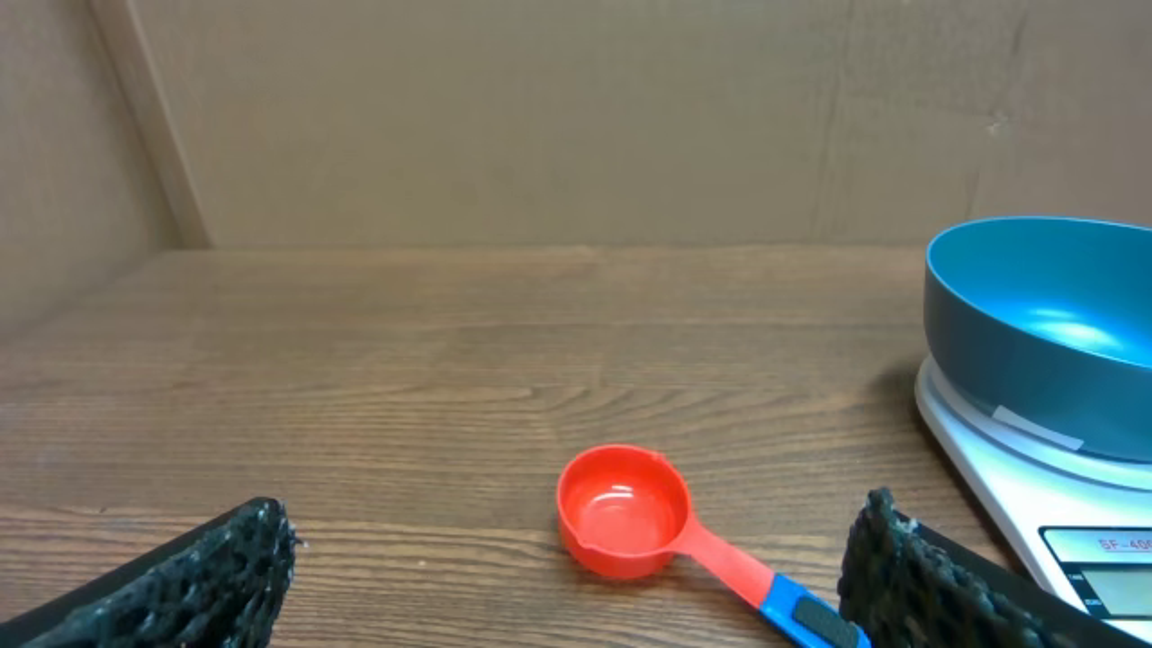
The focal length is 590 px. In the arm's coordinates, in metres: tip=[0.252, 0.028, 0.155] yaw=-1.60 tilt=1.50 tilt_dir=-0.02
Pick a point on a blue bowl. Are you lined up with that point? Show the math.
Blue bowl: at (1037, 285)
Spot straight below the gripper: below the image
Gap right in the image ≈ 0.282 m
Gap up in the image ≈ 0.262 m
Image right, in the arm's axes = (cos(yaw), sin(yaw)) = (cos(-1.60), sin(-1.60)) = (-0.029, -1.000)
Image up, in the arm's axes = (-sin(yaw), cos(yaw)) = (1.000, -0.029)
Move = gap right × image right + gap up × image up = 0.282 × (-0.029, -1.000) + 0.262 × (1.000, -0.029) = (0.254, -0.290) m
Goal = tip + move = (0.252, 0.028) + (0.254, -0.290) = (0.506, -0.262) m
Length of the move = √(0.254² + (-0.290)²) = 0.386 m
Lined up (within 0.02 m)? 0.386 ≥ 0.02, so no
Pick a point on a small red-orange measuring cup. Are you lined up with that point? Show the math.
Small red-orange measuring cup: at (630, 524)
Spot straight below the gripper: below the image
Gap right in the image ≈ 0.020 m
Gap up in the image ≈ 0.136 m
Image right, in the arm's axes = (cos(yaw), sin(yaw)) = (cos(-1.60), sin(-1.60)) = (-0.029, -1.000)
Image up, in the arm's axes = (-sin(yaw), cos(yaw)) = (1.000, -0.029)
Move = gap right × image right + gap up × image up = 0.020 × (-0.029, -1.000) + 0.136 × (1.000, -0.029) = (0.135, -0.024) m
Goal = tip + move = (0.252, 0.028) + (0.135, -0.024) = (0.387, 0.004) m
Length of the move = √(0.135² + (-0.024)²) = 0.137 m
Lined up (within 0.02 m)? 0.137 ≥ 0.02, so no
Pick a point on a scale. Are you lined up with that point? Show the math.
Scale: at (1066, 501)
Spot straight below the gripper: below the image
Gap right in the image ≈ 0.223 m
Gap up in the image ≈ 0.130 m
Image right, in the arm's axes = (cos(yaw), sin(yaw)) = (cos(-1.60), sin(-1.60)) = (-0.029, -1.000)
Image up, in the arm's axes = (-sin(yaw), cos(yaw)) = (1.000, -0.029)
Move = gap right × image right + gap up × image up = 0.223 × (-0.029, -1.000) + 0.130 × (1.000, -0.029) = (0.124, -0.227) m
Goal = tip + move = (0.252, 0.028) + (0.124, -0.227) = (0.376, -0.199) m
Length of the move = √(0.124² + (-0.227)²) = 0.259 m
Lined up (within 0.02 m)? 0.259 ≥ 0.02, so no
